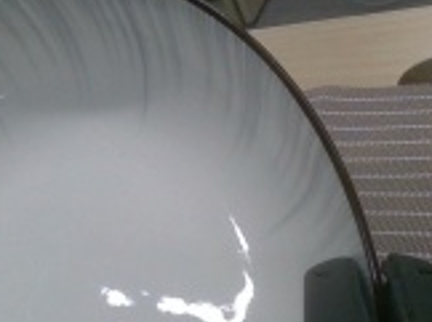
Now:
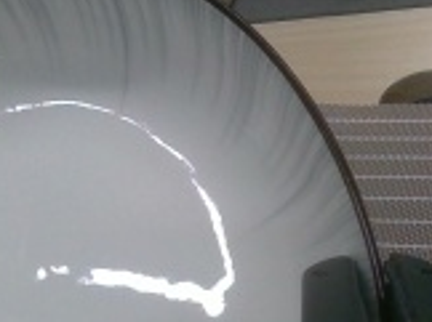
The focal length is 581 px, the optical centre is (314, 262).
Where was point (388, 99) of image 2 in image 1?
[404, 81]
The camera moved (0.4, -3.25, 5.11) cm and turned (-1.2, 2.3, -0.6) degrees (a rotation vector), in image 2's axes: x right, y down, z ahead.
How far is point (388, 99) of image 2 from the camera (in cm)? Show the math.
In image 1: (404, 81)
Lens distortion: small
With the camera's turn undone = (404, 81) rotated by (1.2, -2.3, 0.6) degrees = (383, 69)
Parallax in y = 69 − 99 = -30 px
Pixels from centre = 69 − 262 = -193 px
Depth = (focal length × move down − pixels from centre × move ahead) ÷ parallax = (581 × (-3.25) − (-193) × 5.11) ÷ (-30) = (-1888.25 − (-986.23)) ÷ (-30) = -902.02 ÷ (-30) = 30.1 cm
